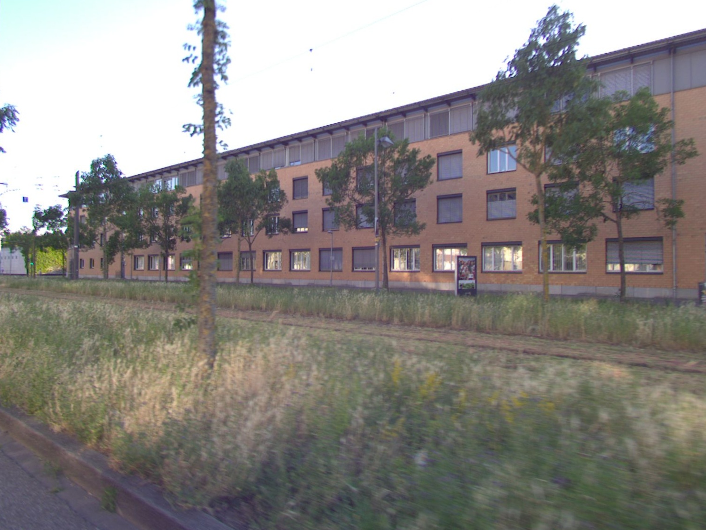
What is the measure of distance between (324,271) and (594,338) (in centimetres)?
3281

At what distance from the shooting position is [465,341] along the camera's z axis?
10762mm

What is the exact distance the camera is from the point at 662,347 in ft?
32.1

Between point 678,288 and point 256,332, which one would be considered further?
point 678,288

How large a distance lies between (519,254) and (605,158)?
1122 cm

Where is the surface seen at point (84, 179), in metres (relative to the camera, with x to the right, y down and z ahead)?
(-17.09, -5.27, 28.55)

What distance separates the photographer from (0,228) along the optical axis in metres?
44.1

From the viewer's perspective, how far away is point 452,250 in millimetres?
34893

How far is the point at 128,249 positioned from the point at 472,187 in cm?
4005

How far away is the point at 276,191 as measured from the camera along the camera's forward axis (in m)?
37.3

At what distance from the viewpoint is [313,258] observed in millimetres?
42762

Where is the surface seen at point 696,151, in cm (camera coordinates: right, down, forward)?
(1829, -591, 2657)

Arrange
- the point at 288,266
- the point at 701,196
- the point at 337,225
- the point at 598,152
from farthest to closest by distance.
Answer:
the point at 288,266
the point at 337,225
the point at 701,196
the point at 598,152

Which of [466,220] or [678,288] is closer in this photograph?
[678,288]

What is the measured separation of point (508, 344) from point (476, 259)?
24232 mm

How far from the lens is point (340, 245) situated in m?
40.9

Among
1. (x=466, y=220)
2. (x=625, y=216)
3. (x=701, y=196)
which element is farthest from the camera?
(x=466, y=220)

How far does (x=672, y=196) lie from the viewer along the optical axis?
27190 millimetres

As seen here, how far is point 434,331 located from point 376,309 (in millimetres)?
2445

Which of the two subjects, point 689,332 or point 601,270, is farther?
point 601,270

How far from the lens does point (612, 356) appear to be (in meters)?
8.99

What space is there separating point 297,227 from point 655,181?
2788 centimetres

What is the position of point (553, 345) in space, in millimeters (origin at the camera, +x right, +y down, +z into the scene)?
(4141, 1622, 10129)
